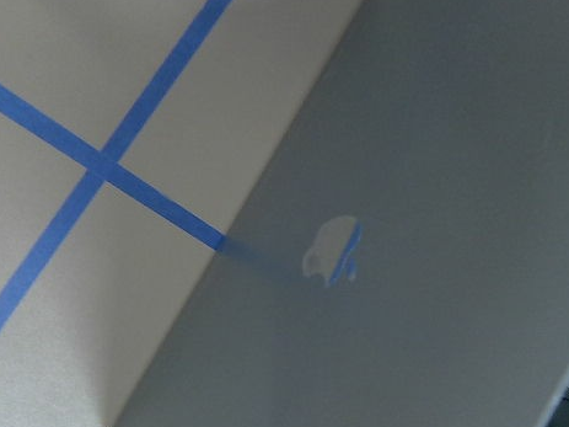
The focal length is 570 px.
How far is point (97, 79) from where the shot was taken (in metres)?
0.264

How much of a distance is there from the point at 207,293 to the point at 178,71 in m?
0.115

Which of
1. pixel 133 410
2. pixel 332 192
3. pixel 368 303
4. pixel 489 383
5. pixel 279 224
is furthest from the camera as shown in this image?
pixel 133 410

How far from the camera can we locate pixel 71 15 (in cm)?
25.2

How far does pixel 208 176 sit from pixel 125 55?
0.238 feet

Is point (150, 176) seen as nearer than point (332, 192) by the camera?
No

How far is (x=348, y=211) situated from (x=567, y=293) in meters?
0.105

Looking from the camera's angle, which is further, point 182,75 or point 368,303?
point 182,75

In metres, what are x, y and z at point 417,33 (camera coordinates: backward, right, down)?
(-0.267, 0.062, -0.084)

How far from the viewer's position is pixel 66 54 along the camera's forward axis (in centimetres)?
25.5

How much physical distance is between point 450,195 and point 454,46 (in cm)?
7.6

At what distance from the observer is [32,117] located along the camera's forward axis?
0.254 metres

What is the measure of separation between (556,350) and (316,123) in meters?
0.183

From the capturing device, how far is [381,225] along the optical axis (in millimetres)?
220

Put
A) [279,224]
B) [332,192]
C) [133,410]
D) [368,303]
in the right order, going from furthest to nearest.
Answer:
[133,410] > [279,224] > [332,192] > [368,303]

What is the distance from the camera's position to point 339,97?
295 mm

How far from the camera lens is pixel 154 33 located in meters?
0.272

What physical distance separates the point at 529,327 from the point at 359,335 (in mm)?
62

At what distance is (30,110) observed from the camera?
252mm

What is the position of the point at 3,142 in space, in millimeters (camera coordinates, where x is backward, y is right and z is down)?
(-250, -122, -31)

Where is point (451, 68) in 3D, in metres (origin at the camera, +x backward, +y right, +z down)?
(-0.234, 0.068, -0.059)

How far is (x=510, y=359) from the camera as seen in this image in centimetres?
15.6

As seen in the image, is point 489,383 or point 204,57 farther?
point 204,57
